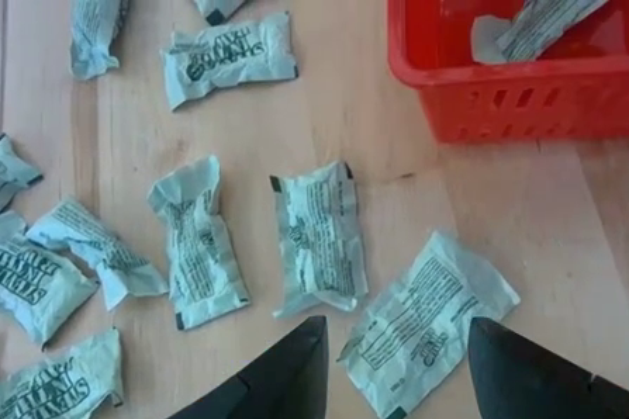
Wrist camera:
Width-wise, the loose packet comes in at 3.3 cm.
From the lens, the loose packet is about 14.7 cm away.
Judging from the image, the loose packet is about 5.9 cm long.
